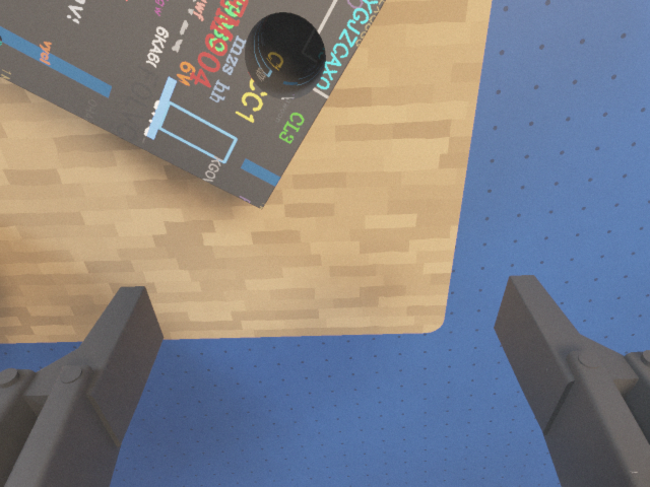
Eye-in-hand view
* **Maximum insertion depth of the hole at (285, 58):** 5 cm
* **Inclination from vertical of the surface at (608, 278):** 90°
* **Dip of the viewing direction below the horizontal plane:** 57°
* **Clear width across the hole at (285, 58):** 3 cm
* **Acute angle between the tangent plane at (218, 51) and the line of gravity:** 90°
